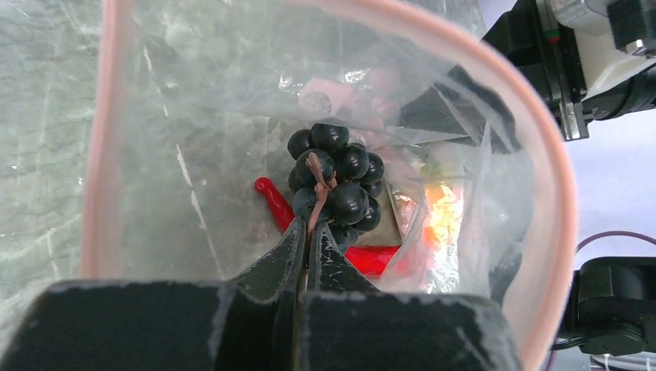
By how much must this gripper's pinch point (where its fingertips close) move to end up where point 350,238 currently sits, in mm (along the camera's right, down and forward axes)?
(17, 6, 6)

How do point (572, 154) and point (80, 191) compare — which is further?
point (572, 154)

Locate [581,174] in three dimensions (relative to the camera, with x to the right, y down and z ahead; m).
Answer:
(0.440, -0.023, 0.572)

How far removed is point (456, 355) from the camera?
0.099ft

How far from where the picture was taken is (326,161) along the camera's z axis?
155mm

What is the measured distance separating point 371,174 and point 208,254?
0.331 ft

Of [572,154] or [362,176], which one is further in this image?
[572,154]

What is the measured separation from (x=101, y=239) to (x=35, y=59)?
0.088 metres

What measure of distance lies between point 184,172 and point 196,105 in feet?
0.141

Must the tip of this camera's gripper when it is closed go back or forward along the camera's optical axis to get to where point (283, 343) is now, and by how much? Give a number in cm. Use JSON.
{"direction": "back", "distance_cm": 9.4}

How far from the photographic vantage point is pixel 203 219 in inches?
7.44

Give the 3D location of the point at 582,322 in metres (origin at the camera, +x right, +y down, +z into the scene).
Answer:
(0.256, 0.135, 0.330)

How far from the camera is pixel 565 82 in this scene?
0.526 feet

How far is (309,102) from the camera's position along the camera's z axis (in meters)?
0.262

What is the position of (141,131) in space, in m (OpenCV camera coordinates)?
(-0.099, -0.030, 0.176)

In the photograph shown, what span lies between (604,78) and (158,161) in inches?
8.67

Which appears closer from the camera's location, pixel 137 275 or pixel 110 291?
pixel 110 291

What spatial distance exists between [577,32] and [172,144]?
0.689 feet

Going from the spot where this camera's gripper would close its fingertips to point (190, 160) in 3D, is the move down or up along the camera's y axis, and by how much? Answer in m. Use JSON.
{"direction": "up", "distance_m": 0.033}

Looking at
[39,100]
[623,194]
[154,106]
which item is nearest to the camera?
[39,100]

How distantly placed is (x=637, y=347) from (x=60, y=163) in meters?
0.460

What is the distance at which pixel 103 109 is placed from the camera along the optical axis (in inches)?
6.54

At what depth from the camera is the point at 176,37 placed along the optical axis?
200mm

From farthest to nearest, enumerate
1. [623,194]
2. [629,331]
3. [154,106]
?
[623,194] > [629,331] > [154,106]

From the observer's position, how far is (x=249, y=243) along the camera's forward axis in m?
0.205

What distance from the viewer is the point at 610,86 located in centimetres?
15.4

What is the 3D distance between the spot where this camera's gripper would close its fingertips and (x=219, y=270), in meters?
0.074
